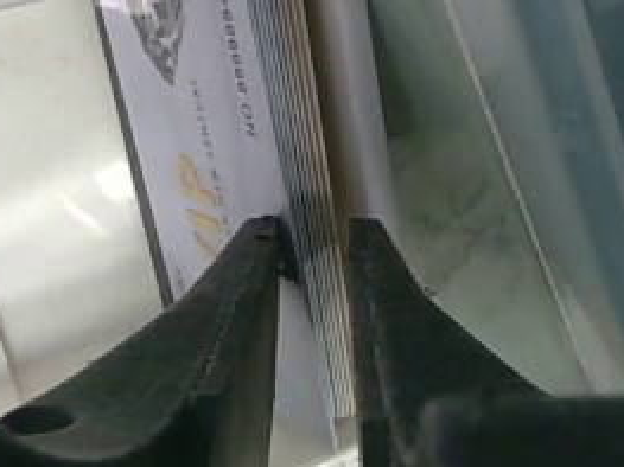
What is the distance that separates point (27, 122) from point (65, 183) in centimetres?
1.5

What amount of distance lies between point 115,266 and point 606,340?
12.4 centimetres

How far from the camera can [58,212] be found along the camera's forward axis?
199mm

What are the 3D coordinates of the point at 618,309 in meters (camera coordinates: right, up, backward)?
(0.035, -0.009, -0.108)

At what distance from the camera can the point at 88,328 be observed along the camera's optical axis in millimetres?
212

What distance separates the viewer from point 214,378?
0.09 meters

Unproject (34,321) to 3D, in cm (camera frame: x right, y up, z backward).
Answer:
(-6.0, -1.8, -20.6)

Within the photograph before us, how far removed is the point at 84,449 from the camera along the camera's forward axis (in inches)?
2.66

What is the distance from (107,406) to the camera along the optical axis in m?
0.08

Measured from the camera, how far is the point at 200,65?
158 millimetres

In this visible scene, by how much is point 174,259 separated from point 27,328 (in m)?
0.04

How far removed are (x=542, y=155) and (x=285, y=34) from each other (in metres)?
0.06

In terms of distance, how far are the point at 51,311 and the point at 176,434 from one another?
142 mm

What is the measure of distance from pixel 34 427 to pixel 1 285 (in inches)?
5.21

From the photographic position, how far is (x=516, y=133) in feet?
0.32

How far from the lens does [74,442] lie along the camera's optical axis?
0.07 metres

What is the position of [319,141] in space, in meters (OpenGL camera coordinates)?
(0.001, 0.015, -0.146)

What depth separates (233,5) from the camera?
0.14m
